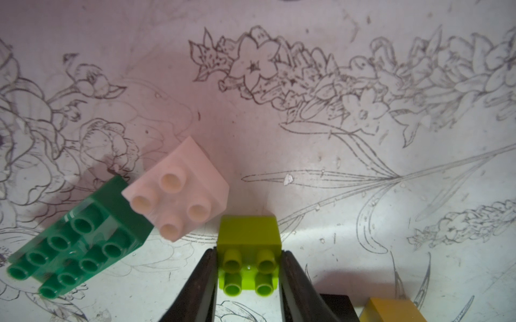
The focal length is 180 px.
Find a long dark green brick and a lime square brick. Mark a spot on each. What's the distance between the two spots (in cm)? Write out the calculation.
Long dark green brick: at (78, 245), depth ≈ 8.6 cm
Lime square brick: at (248, 234), depth ≈ 9.1 cm
Offset in the image plane ≈ 8.0 cm
Depth offset = 9.1 - 8.6 = 0.5 cm
Distance = √(offset in the image plane² + depth offset²) = √(8.0² + 0.5²) = 8.0 cm
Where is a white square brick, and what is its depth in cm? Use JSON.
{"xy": [178, 195], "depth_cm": 7.6}
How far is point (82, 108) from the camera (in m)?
0.082
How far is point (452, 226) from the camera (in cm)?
10.8
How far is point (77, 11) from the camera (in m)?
0.069
